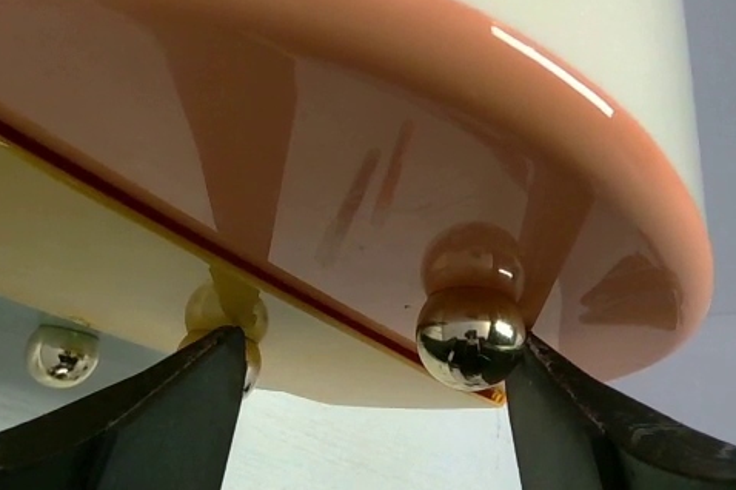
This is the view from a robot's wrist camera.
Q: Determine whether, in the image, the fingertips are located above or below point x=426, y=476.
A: The fingertips appear above point x=426, y=476 in the image.
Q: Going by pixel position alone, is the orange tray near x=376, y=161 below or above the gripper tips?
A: The orange tray near x=376, y=161 appears above the gripper tips in the photo.
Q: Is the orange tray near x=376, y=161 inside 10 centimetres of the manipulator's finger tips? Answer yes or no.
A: yes
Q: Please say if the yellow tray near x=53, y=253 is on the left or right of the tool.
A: Going by the photo, left.
